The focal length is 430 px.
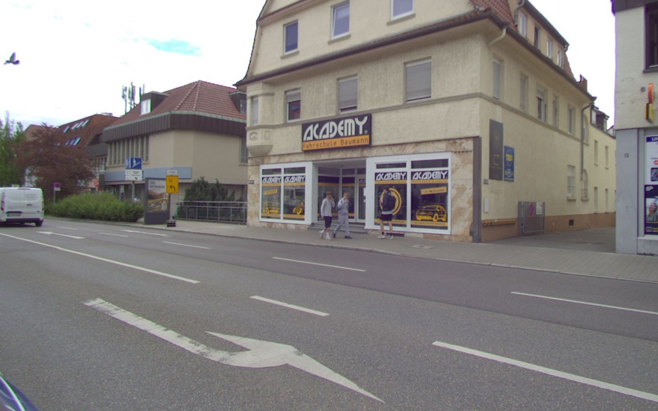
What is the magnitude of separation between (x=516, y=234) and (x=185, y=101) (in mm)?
29258

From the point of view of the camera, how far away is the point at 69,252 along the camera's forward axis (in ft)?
40.1

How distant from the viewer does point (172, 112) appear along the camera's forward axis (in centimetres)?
3505

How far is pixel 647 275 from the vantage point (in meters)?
8.29

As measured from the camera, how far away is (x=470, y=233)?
13639 millimetres

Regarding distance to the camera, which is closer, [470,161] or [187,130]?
[470,161]

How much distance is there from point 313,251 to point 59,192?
32686 millimetres

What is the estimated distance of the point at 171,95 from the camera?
134ft

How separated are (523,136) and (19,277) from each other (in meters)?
16.0

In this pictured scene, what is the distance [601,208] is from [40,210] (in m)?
32.2

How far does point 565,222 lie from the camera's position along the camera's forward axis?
20475mm

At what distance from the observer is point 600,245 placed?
1317 centimetres

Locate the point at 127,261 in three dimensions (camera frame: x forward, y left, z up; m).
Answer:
(10.23, 4.60, -1.25)

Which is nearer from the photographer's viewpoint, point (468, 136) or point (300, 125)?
point (468, 136)

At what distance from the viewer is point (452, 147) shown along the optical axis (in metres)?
14.1

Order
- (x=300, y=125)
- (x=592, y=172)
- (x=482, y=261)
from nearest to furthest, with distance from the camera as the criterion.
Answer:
(x=482, y=261) < (x=300, y=125) < (x=592, y=172)

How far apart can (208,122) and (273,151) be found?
16517 mm

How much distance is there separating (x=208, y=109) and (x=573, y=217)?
28.4 metres

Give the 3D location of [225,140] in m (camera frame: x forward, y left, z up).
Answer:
(36.72, 8.66, 5.42)

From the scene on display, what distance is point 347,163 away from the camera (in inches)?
709

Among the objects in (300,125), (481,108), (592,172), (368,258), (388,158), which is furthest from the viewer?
(592,172)

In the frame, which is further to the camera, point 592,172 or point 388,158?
point 592,172

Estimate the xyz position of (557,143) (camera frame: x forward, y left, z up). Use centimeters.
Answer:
(1950, -1080, 283)
